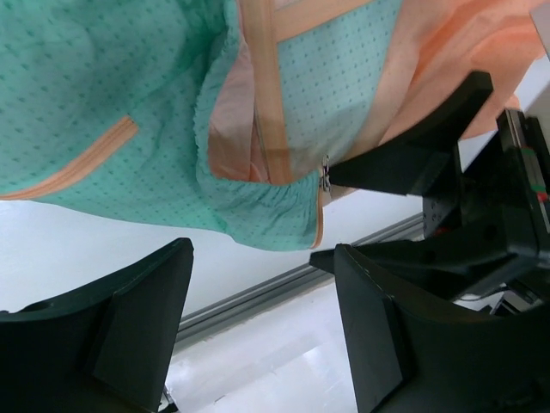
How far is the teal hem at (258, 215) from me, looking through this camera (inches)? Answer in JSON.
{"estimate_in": 8.4}
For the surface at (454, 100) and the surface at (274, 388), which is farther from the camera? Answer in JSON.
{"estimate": "surface at (274, 388)"}
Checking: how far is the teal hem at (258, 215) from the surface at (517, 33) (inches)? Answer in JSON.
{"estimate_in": 9.9}
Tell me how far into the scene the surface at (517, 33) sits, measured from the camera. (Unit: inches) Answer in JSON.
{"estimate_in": 10.4}
